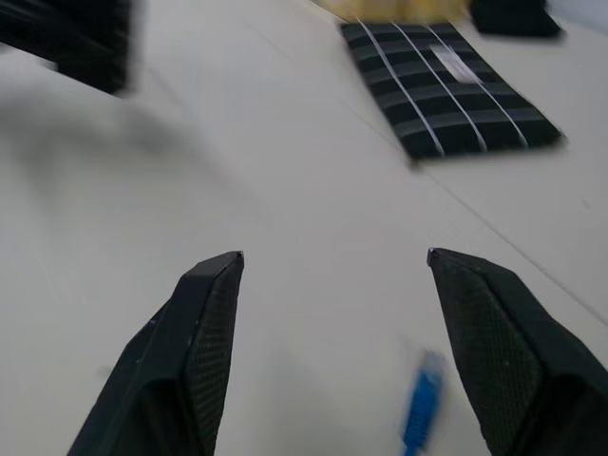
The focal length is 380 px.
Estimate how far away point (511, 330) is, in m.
0.064
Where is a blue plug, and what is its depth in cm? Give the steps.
Location: (425, 404)
Endpoints: (410, 401), (437, 408)
Apparent size = √((437 − 410)² + (408 − 401)²) = 28 px
True size ≈ 1.2 cm
Distance = focal length × true size / apparent size = 380 × 1.2 / 28 = 16.3 cm
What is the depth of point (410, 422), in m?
0.157
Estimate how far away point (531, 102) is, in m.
0.351
